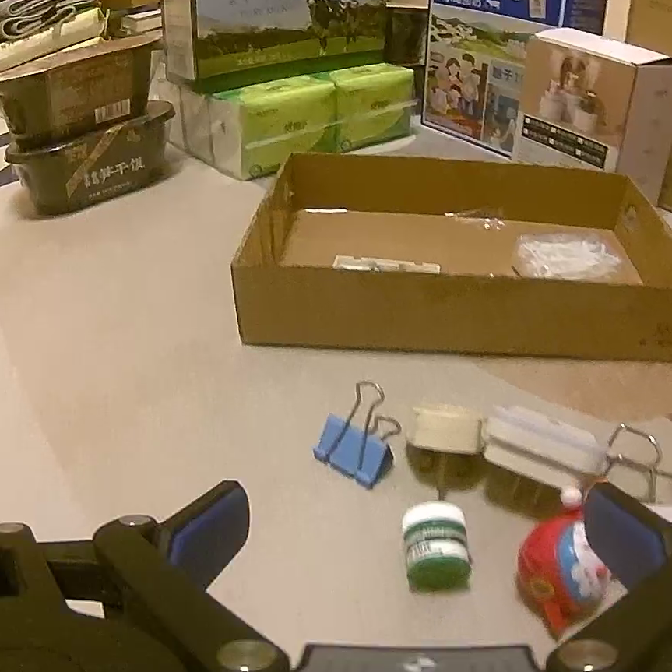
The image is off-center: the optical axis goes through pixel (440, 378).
Roughly where is the blue binder clip relative to the camera, in centimeters? Use x forward, y left, z up for the axes and give x, y, z. (31.1, 3.5, -5.5)
Tell me the coordinates of the glossy red-and-white toy in the camera's frame of reference, where the axes are x forward, y left, z up, in centimeters. (23.3, -5.9, -9.8)
Give the 3D coordinates of the small round green-and-white jar relative to the camera origin, in centimeters, with the axis convention x forward, y left, z up. (25.0, -0.8, -8.9)
How many centimeters is the cream round plug from the camera along each axis? The axes are x forward, y left, z up; give signed x, y, z. (29.3, -1.4, -4.1)
